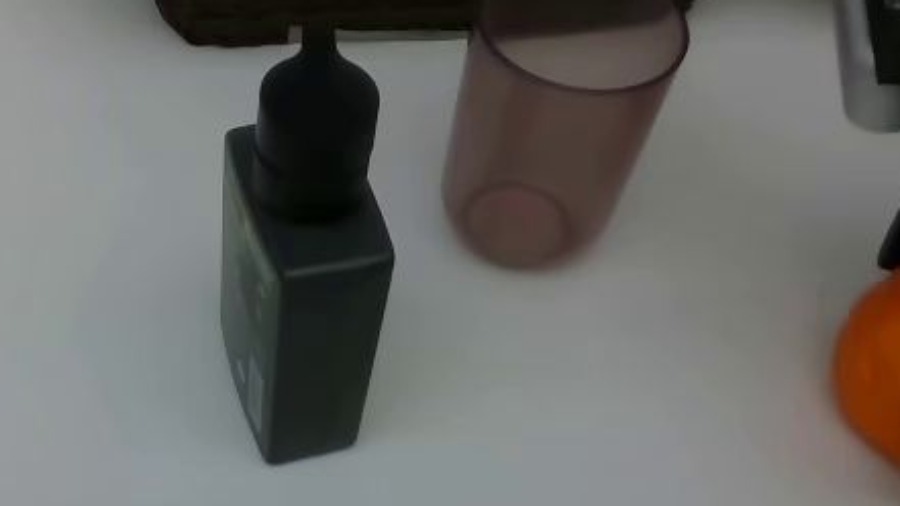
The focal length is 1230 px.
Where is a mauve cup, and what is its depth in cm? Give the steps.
Location: (576, 39)
Opposite edges: (466, 71), (640, 151)
Apparent size = √((640 - 466)² + (151 - 71)²) = 192 px
True size ≈ 6.5 cm
Distance from the camera = focal length · true size / apparent size = 1230 · 6.5 / 192 = 41.6 cm
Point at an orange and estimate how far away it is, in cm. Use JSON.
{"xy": [876, 343], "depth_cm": 40.4}
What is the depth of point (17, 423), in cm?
41.7
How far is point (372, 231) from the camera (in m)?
0.34
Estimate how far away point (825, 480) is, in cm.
41.9
